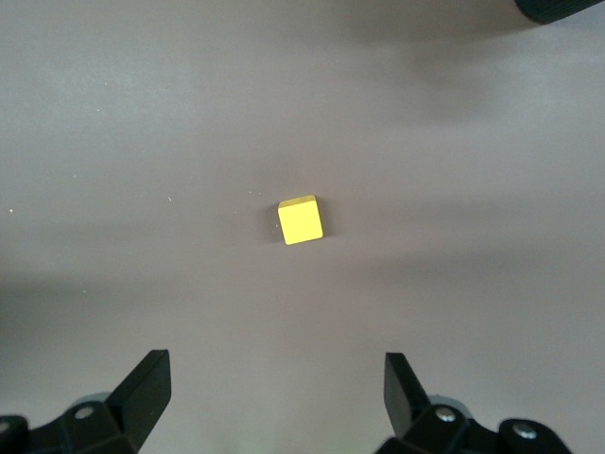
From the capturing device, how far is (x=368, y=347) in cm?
57.0

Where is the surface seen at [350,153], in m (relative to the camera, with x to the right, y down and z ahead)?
(0.061, -0.101, 0.493)

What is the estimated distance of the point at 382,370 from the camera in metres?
0.581

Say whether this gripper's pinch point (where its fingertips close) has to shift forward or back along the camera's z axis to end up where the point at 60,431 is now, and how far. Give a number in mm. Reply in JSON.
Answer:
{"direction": "back", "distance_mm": 65}

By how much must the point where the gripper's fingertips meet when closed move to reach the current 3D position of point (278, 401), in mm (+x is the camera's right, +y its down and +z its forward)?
(-32, 222, 429)

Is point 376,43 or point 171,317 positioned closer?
point 376,43

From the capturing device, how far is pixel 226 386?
0.584m

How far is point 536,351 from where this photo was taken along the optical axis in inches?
22.75

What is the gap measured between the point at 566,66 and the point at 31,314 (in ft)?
2.713

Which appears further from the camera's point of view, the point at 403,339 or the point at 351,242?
the point at 403,339

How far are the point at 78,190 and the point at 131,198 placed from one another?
0.072 metres

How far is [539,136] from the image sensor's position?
492 mm

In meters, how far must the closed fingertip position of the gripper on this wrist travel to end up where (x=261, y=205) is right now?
0.360

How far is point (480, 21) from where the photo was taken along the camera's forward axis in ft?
1.488

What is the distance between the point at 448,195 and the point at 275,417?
447mm

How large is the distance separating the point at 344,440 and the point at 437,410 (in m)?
0.595

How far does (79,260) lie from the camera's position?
1.719ft

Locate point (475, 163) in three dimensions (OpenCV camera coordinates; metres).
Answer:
(0.235, -0.090, 0.499)

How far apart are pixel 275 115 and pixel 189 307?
306mm

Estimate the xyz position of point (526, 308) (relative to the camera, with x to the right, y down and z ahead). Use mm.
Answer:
(340, 123, 558)

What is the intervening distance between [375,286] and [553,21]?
16.04 inches

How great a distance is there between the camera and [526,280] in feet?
1.789

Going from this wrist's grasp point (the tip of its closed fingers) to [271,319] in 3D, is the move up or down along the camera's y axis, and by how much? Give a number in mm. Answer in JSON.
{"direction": "down", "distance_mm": 78}

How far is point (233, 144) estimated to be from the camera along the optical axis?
48.7cm

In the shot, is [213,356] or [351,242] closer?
[351,242]
